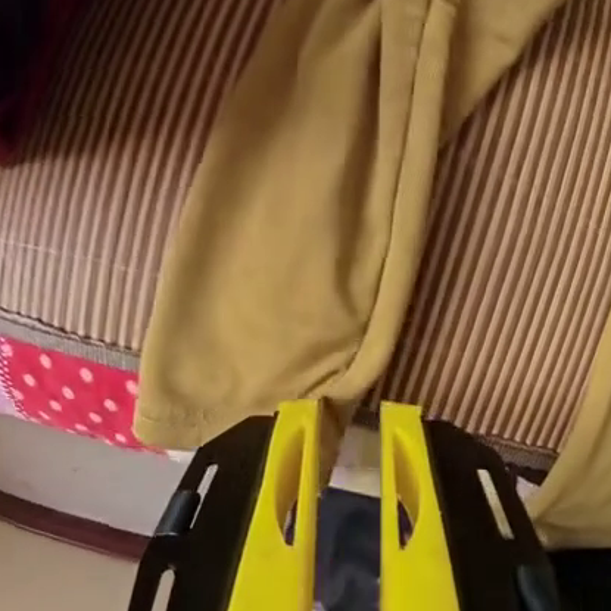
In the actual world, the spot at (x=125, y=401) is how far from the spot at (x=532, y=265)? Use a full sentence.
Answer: The estimated distance from the spot at (x=532, y=265) to the spot at (x=125, y=401) is 11.5 in.
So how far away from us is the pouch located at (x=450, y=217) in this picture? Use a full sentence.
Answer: The camera can't see the pouch from here.
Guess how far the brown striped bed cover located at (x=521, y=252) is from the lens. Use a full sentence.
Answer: In camera coordinates, the brown striped bed cover located at (x=521, y=252) has a depth of 9.7 in.
